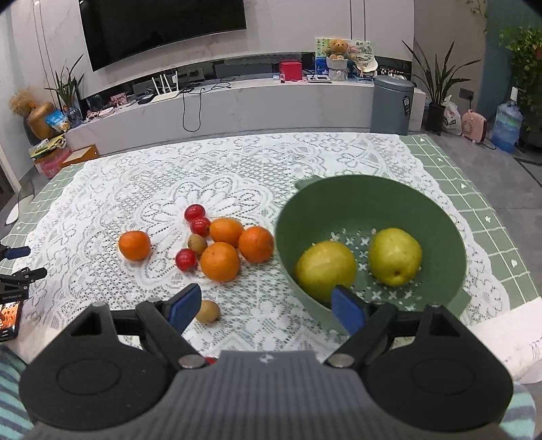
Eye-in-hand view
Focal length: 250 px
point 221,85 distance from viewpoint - 59.5 in
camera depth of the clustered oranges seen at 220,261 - 11.0 in
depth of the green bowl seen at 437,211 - 9.6 in
